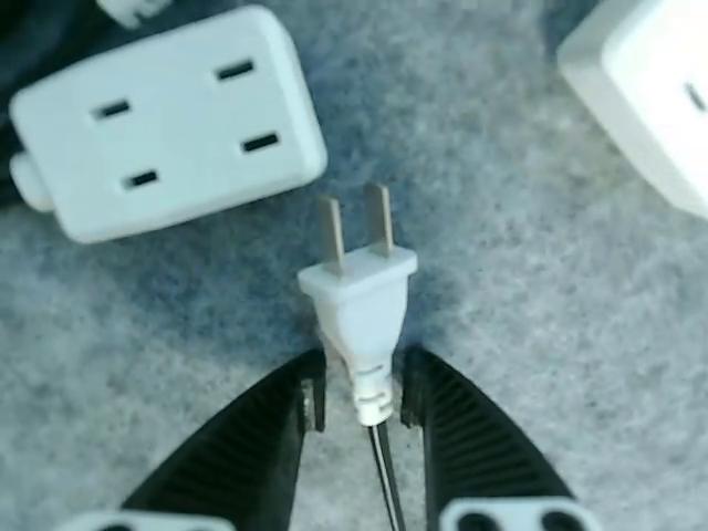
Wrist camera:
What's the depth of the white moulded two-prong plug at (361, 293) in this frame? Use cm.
10.4cm

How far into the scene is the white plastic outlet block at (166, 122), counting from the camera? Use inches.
3.6in

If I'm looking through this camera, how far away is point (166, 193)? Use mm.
94mm

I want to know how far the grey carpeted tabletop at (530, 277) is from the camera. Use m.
0.129m

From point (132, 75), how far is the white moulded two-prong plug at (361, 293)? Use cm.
5.9cm

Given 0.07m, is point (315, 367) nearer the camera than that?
no

